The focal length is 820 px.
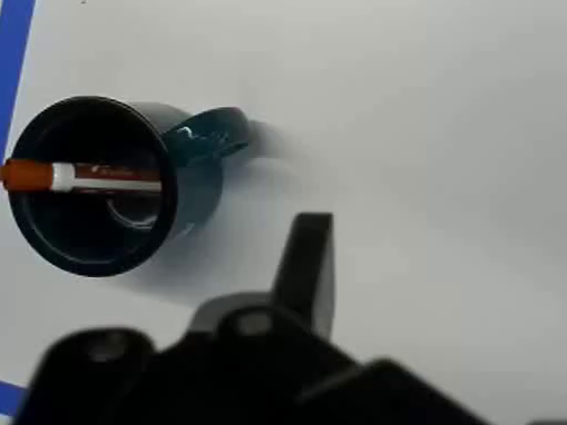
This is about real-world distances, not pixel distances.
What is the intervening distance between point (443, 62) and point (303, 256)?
40.1cm

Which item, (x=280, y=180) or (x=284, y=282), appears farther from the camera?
(x=280, y=180)

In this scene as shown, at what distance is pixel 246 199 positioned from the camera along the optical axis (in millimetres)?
559

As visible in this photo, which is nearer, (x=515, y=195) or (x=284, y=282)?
(x=284, y=282)

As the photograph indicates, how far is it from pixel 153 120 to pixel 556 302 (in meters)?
0.278

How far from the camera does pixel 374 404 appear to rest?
3.64 inches

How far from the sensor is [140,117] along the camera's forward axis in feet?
1.561

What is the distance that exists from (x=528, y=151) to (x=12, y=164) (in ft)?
1.005

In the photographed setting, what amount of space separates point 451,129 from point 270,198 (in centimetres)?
13.0

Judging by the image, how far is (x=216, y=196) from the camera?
55.4 centimetres

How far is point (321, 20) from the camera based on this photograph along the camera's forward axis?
0.531 meters

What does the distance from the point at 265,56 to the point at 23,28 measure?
172 mm

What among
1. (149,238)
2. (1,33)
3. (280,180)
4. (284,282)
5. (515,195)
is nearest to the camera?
(284,282)

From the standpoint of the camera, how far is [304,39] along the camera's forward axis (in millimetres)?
535

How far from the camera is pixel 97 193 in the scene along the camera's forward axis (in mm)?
507

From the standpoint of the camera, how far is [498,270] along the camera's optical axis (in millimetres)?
523

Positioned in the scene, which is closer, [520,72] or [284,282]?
[284,282]

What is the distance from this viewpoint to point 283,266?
13.8cm

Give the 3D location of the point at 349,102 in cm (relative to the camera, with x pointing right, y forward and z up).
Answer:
(4.3, 53.3, 7.2)

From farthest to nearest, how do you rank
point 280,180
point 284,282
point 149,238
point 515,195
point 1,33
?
point 1,33 > point 280,180 > point 515,195 > point 149,238 > point 284,282

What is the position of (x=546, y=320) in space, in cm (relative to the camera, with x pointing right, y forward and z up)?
(17.0, 51.9, -7.1)

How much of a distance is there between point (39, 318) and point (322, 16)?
0.956ft

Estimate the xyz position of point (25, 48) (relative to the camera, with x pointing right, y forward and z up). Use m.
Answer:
(-0.176, 0.587, 0.114)
